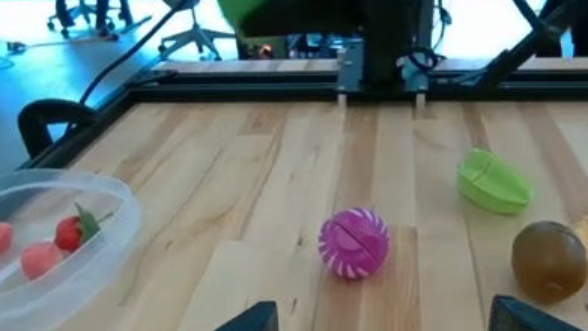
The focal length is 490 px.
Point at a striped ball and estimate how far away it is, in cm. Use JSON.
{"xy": [354, 232], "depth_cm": 36.8}
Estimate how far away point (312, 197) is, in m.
0.489
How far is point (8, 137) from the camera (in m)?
2.808
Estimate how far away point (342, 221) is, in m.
0.373
